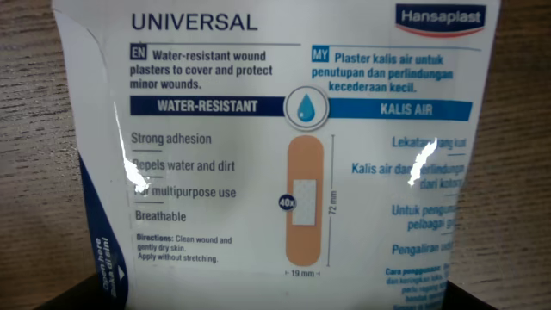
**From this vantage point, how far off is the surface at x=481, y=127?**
9.5 cm.

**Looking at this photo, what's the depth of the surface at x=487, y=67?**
Its depth is about 9.2 cm.

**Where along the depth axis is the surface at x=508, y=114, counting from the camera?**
The surface at x=508, y=114 sits about 9.5 cm away.

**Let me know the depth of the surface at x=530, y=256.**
Estimated at 10.2 cm.

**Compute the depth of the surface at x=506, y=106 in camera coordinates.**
Roughly 9.4 cm.

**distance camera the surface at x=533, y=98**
That's 9.4 cm.

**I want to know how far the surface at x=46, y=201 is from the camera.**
About 9.6 cm from the camera.

